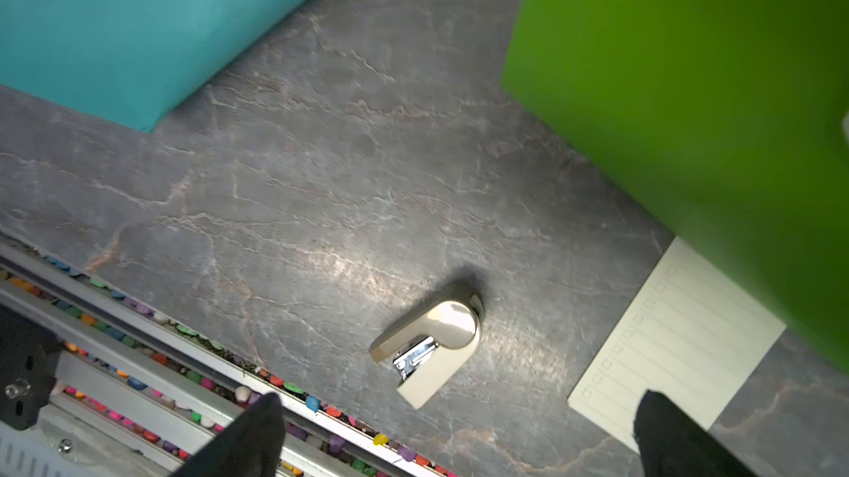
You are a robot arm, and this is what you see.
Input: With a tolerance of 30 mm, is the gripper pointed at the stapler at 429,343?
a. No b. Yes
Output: a.
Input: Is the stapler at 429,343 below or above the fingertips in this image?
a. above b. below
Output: a.
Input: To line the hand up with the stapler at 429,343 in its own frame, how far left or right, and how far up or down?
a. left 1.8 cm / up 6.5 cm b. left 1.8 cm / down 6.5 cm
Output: b.
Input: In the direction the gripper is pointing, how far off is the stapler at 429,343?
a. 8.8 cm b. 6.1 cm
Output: a.
